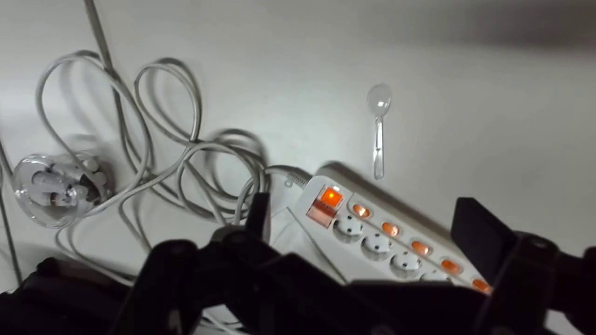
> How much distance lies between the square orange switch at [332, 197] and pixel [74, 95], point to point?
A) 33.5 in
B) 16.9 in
B) 16.9 in
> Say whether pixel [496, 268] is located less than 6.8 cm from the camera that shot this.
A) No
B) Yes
A) No
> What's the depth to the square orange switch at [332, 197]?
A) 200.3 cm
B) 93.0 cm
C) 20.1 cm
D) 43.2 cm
D) 43.2 cm
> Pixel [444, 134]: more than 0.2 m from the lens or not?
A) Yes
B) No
A) Yes
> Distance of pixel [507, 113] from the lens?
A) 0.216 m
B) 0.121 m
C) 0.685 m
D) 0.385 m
D) 0.385 m
